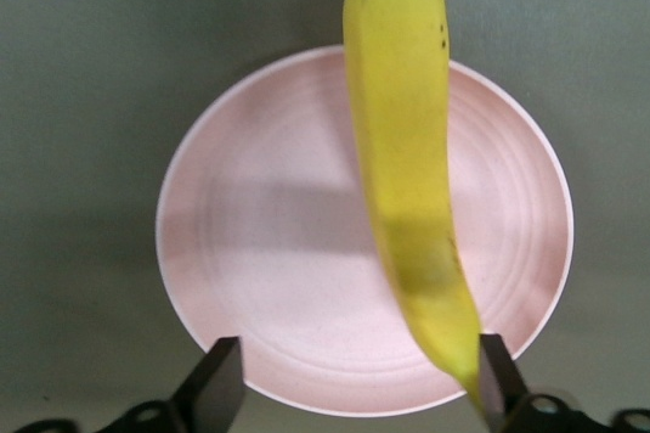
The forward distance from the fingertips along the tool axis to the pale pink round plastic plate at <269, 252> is 0.07 meters.
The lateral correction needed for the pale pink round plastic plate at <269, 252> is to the left.
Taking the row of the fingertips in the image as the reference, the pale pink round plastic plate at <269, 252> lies above it.
